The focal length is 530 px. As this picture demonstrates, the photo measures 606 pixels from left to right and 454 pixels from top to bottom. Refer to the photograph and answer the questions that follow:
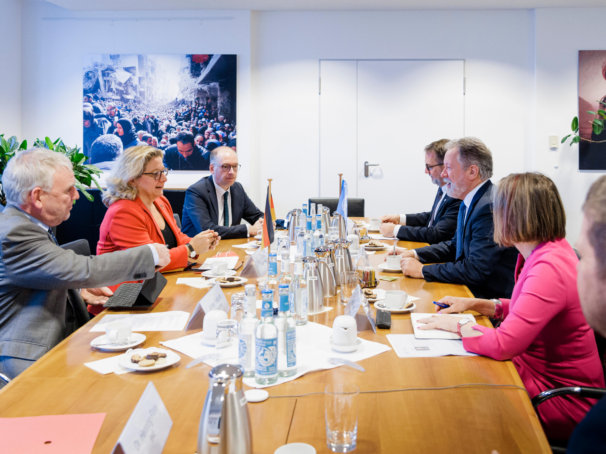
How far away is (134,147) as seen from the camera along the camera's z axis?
10.3 feet

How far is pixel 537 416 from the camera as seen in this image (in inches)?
53.8

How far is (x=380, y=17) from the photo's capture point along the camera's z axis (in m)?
6.47

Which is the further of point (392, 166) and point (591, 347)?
point (392, 166)

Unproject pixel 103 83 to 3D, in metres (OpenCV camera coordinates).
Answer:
(-2.44, -1.77, 6.50)

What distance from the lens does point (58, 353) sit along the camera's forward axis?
5.30 ft

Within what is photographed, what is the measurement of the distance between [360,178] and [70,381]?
18.1ft

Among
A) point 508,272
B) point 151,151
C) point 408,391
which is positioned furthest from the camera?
point 151,151

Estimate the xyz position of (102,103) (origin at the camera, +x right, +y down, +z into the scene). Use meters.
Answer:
(-2.46, -1.52, 6.52)

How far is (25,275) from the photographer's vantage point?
1834 mm

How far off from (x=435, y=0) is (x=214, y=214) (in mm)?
3655

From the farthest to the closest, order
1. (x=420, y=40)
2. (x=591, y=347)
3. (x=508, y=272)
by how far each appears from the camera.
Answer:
(x=420, y=40), (x=508, y=272), (x=591, y=347)

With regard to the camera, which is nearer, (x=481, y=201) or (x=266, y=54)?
(x=481, y=201)

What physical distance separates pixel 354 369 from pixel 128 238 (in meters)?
1.72

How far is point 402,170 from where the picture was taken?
6.66m

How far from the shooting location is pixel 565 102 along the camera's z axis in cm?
641

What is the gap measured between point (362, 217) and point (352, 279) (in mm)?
3062

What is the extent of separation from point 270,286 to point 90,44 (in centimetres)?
578

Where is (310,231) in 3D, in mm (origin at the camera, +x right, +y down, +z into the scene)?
(46, 24, 3136)

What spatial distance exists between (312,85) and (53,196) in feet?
16.4

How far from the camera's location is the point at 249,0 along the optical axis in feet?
19.8

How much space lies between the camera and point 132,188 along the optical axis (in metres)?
2.95

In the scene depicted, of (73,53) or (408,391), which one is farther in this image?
(73,53)
